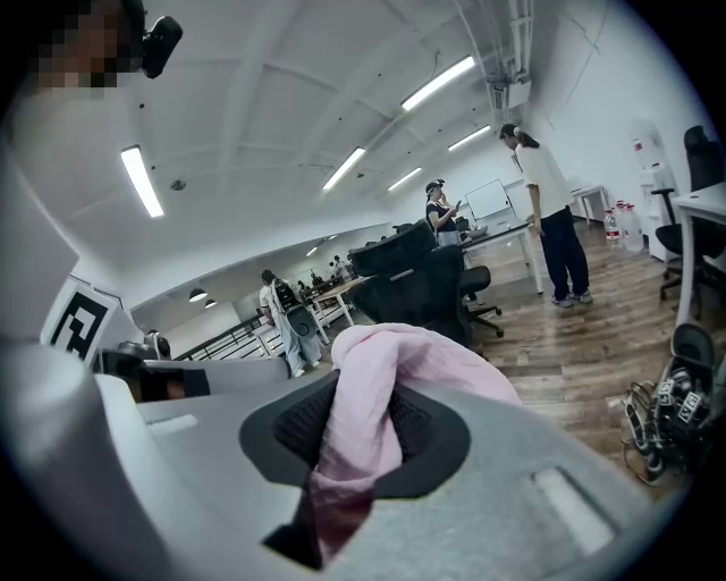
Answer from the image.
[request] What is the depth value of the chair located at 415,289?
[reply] 0.69 metres.
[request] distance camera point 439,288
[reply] 0.70 metres.
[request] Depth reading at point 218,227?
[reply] 2.77 metres.
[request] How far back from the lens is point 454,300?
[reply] 0.75 metres.
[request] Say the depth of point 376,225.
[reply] 6.09 metres.
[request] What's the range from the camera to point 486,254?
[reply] 3.58 metres.
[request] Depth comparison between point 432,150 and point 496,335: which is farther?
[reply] Point 432,150.
